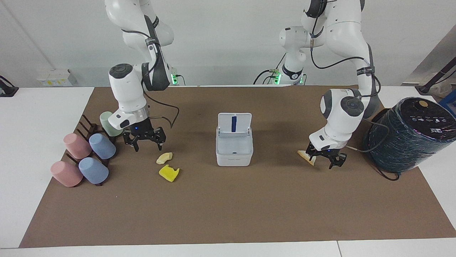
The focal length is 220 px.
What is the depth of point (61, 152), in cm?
97.2
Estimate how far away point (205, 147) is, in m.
1.01
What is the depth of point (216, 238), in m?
0.79
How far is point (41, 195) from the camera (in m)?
0.86
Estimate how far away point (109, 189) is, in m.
0.88
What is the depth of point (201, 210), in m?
0.84
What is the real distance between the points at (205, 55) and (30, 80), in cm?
156.7
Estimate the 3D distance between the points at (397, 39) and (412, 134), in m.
1.43
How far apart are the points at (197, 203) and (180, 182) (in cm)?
11.4
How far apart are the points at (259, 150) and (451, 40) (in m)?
2.40
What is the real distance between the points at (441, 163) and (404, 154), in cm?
32.9
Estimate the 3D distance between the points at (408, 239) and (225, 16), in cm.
157.9
